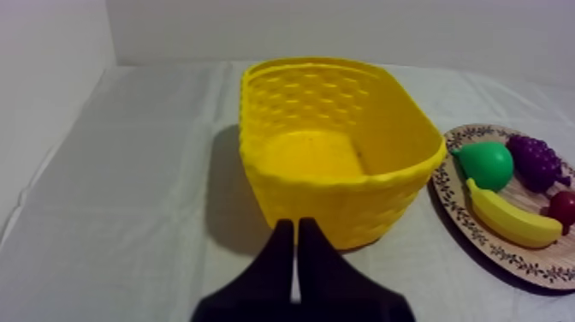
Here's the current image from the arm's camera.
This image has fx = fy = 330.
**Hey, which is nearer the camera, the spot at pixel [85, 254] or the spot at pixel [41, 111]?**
The spot at pixel [85, 254].

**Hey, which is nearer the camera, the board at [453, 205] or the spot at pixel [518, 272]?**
The spot at pixel [518, 272].

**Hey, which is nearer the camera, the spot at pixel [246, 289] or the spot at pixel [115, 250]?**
The spot at pixel [246, 289].

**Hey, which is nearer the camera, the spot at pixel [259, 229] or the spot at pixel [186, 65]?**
The spot at pixel [259, 229].

